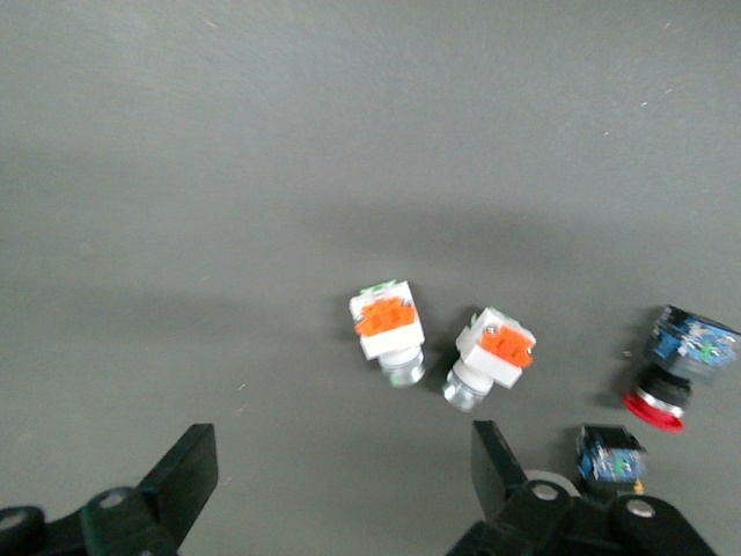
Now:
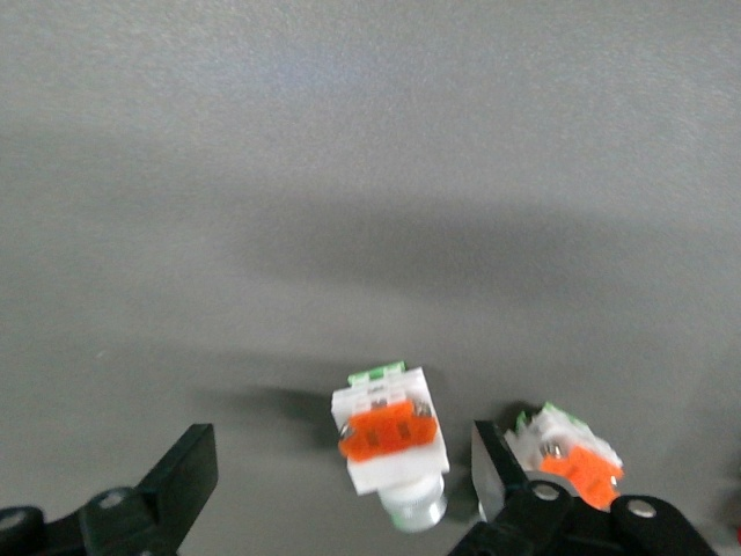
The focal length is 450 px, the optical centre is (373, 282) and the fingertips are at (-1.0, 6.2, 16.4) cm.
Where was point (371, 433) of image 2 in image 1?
[374, 319]
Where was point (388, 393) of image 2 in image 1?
[385, 295]
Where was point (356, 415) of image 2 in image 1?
[364, 308]
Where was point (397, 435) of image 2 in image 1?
[391, 319]
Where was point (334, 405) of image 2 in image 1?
[350, 305]
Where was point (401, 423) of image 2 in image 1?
[393, 311]
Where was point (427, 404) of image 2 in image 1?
[410, 300]
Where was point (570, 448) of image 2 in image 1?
[499, 328]
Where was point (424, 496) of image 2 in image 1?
[409, 361]
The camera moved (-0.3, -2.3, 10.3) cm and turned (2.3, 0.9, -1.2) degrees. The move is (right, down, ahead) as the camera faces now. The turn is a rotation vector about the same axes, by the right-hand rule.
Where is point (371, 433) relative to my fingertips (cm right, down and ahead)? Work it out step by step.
Same point in image 1: (374, 319)
Lens distortion: small
Corrected for the turn = (374, 319) rotated by (-2.3, -0.9, 1.2) degrees = (366, 337)
Parallax in y = 337 - 433 = -96 px
Pixels from centre = 337 - 282 = 55 px
Depth = (focal length * move down - pixels from centre * move ahead) / parallax = (450 * (-2.3) - 55 * 10.3) / (-96) = (-1035 - 566.5) / (-96) = -1601.5 / (-96) = 16.7 cm
Right of the camera = (x - centre x) * depth / focal length = (371 - 373) * 16.7 / 450 = -0.1 cm
Down from the camera = (y - centre y) * depth / focal length = (433 - 282) * 16.7 / 450 = 5.6 cm
Offset = (right, down, depth) - fingertips = (-0.1, 5.6, 16.7) - (-1.0, 6.2, 16.4) = (0.9, -0.6, 0.3) cm
Is that point where the fingertips would close? yes
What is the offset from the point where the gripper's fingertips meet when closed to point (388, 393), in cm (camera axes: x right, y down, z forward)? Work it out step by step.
Same point in image 1: (385, 295)
Lens distortion: small
Corrected for the turn = (385, 295) rotated by (-2.3, -0.9, 1.2) degrees = (377, 313)
Parallax in y = 313 - 393 = -80 px
Pixels from centre = 313 - 282 = 31 px
Depth = (focal length * move down - pixels from centre * move ahead) / parallax = (450 * (-2.3) - 31 * 10.3) / (-80) = (-1035 - 319.3) / (-80) = -1354.3 / (-80) = 16.9 cm
Right of the camera = (x - centre x) * depth / focal length = (388 - 373) * 16.9 / 450 = 0.6 cm
Down from the camera = (y - centre y) * depth / focal length = (393 - 282) * 16.9 / 450 = 4.2 cm
Offset = (right, down, depth) - fingertips = (0.6, 4.2, 16.9) - (-1.0, 6.2, 16.4) = (1.6, -2.0, 0.5) cm
Is that point where the fingertips would close? no
